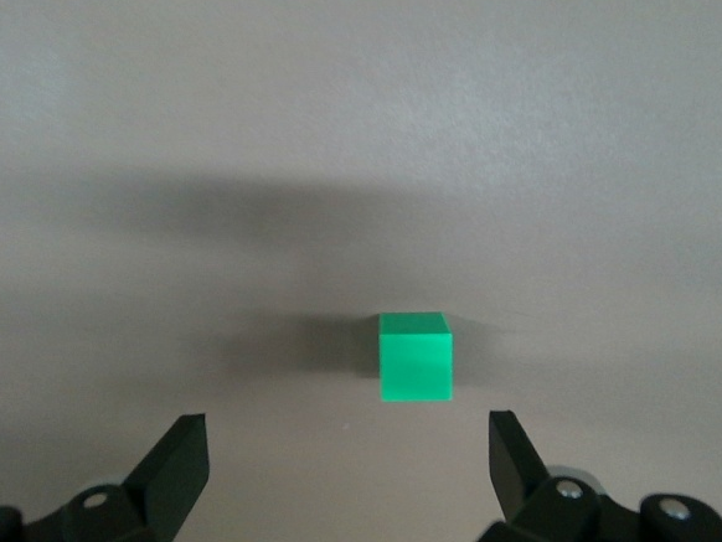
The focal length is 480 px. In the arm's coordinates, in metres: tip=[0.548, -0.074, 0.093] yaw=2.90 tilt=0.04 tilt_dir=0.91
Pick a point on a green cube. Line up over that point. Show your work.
Green cube: pixel (417, 344)
Where the gripper would land: (360, 332)
Offset right in the image: about 0.027 m
Offset up in the image: about 0.006 m, after correcting for the viewing angle (in raw pixels, the point is below the landing spot)
Image right, in the arm's axes = (cos(yaw), sin(yaw)) = (cos(2.90), sin(2.90)) = (-0.971, 0.239)
Image up, in the arm's axes = (-sin(yaw), cos(yaw)) = (-0.239, -0.971)
Move = offset right * image right + offset up * image up = 0.027 * (-0.971, 0.239) + 0.006 * (-0.239, -0.971) = (-0.028, 0.001) m
Goal = tip + move = (0.548, -0.074) + (-0.028, 0.001) = (0.520, -0.073) m
Distance to move = sqrt((-0.028)^2 + 0.001^2) = 0.028 m
Lined up before moving (within 0.02 m)? 0.028 >= 0.02, so no
